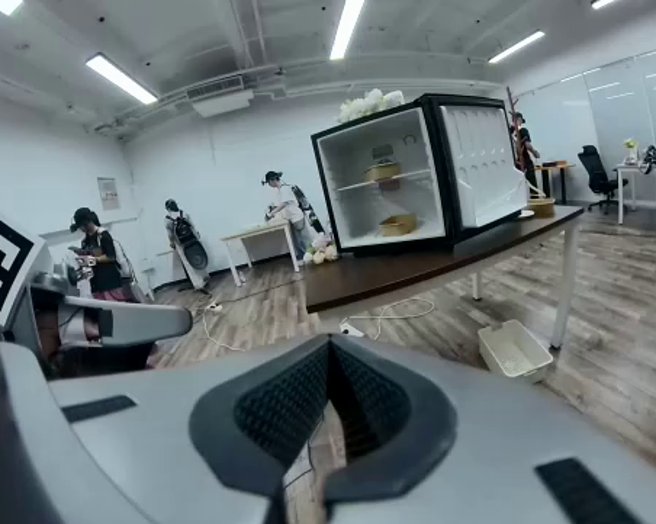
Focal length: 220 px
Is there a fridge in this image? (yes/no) Yes
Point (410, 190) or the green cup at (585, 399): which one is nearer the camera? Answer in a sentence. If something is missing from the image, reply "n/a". n/a
